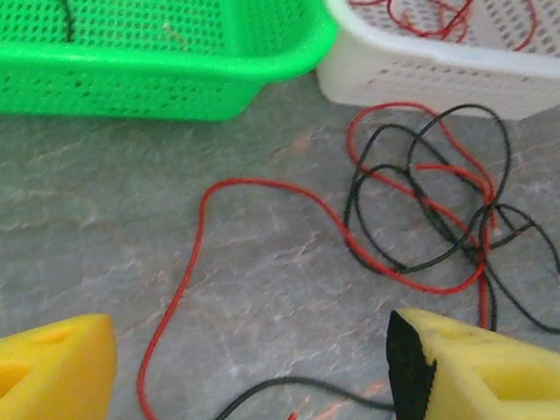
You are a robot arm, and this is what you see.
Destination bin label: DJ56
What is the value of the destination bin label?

The destination bin label is DJ56.

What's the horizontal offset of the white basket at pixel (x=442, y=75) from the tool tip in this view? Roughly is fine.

13 centimetres to the right

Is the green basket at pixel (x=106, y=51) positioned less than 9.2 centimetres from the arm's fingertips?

No

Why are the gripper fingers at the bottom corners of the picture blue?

The gripper fingers are not blue; they are yellow.

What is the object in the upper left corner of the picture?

It is a green plastic basket with small holes in its sides.

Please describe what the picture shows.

The picture shows red and black cords lying loosely on a grey marbled surface, with a green basket and a white basket at the top and yellow gripper fingers at the lower edges.

